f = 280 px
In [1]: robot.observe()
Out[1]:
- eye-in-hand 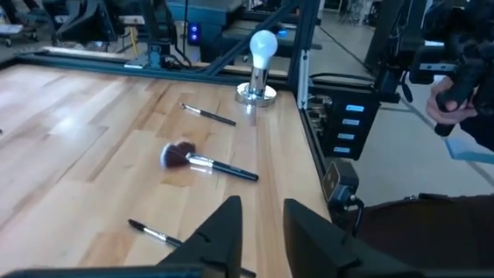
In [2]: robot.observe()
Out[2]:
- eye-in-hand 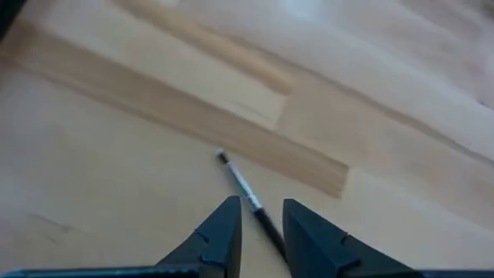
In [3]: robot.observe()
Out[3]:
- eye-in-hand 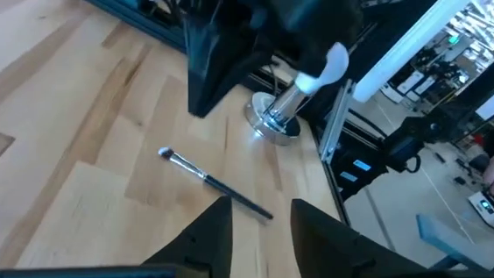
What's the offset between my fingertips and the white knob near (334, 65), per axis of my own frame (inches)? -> right 4.4 inches, then up 1.8 inches, then forward 11.4 inches
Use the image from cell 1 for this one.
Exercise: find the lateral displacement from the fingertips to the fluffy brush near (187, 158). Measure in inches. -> left 3.6 inches
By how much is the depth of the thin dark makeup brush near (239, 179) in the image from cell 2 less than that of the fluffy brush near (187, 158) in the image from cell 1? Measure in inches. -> 10.8 inches
